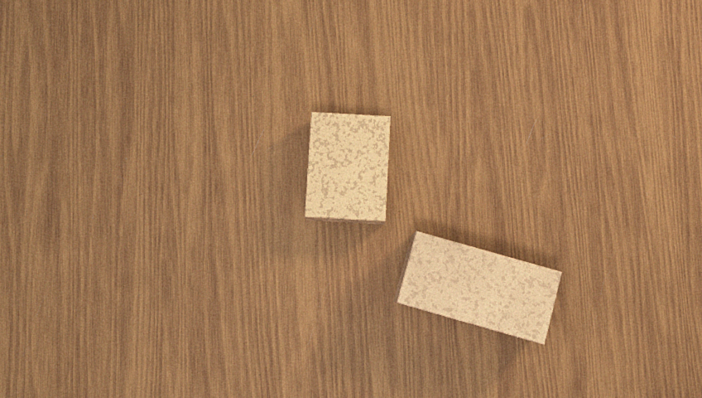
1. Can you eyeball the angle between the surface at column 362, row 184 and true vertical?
90 deg
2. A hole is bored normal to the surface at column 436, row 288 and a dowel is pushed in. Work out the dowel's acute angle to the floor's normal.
0 deg
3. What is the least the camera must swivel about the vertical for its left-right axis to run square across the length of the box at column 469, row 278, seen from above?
75 deg
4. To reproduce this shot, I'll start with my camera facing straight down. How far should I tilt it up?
7 deg
